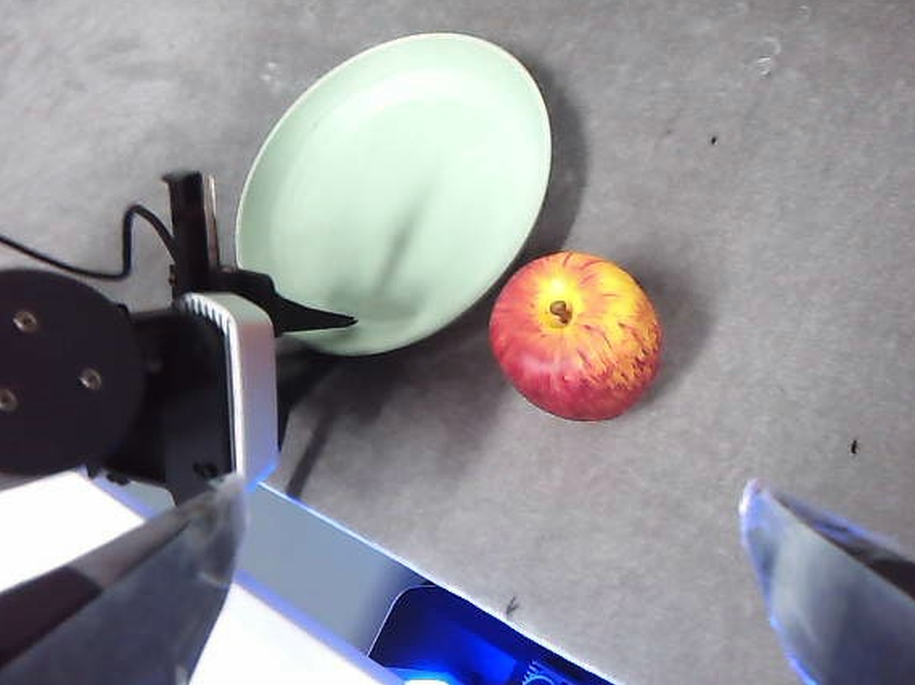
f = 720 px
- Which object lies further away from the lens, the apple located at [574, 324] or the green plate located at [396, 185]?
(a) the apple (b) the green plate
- b
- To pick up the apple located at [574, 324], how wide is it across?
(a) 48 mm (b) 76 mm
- b
